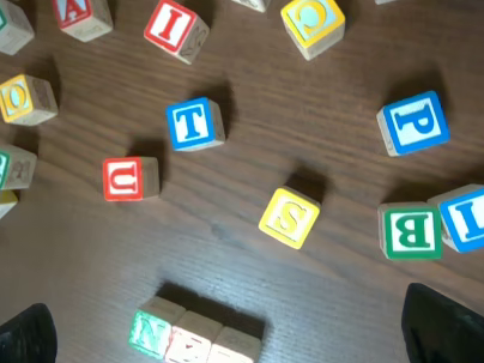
the yellow cube @ (x=290, y=215) depth along approach from the gripper tips: 0.143 metres
jaw tip to the red-framed cube @ (x=131, y=173) distance: 0.193 metres
the yellow cube @ (x=290, y=215) side-to-side offset relative to the gripper: right by 0.045 metres
